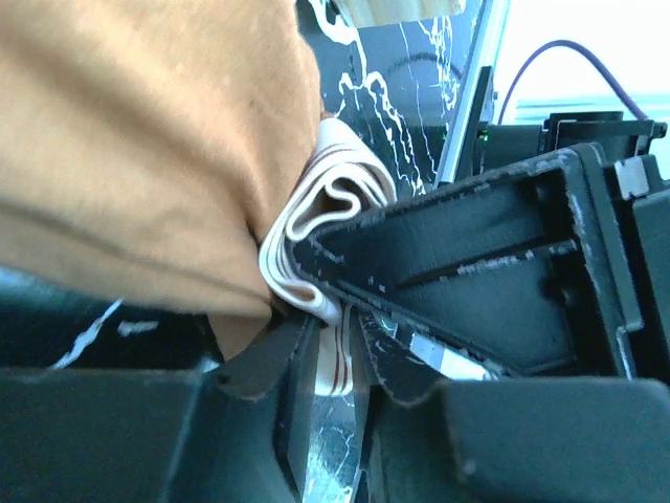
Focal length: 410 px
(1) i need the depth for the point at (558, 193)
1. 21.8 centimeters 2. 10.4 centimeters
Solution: 2
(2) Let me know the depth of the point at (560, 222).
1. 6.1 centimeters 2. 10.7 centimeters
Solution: 2
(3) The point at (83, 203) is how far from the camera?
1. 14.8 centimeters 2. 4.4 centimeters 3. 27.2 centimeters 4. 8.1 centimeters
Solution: 4
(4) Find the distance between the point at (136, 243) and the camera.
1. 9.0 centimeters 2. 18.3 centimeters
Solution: 1
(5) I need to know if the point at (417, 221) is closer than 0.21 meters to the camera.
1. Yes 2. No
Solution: 1
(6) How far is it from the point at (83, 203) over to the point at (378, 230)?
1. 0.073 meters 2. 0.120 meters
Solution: 1
